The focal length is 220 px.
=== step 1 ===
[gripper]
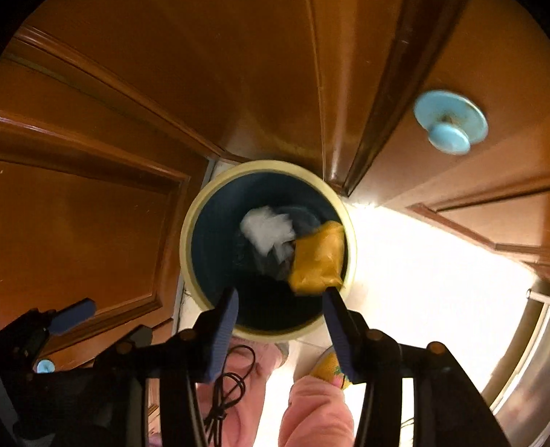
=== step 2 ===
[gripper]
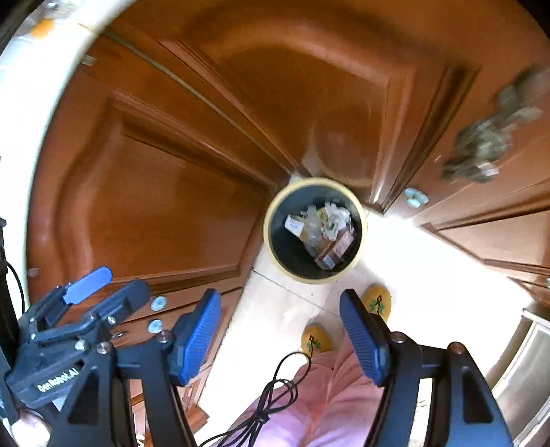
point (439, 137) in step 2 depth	120 millimetres
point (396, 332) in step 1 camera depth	443 millimetres
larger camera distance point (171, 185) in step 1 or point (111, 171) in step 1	Point (171, 185) in step 1
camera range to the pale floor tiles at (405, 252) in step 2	601 millimetres
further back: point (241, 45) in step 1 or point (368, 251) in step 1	Point (368, 251) in step 1
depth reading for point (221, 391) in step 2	792 millimetres
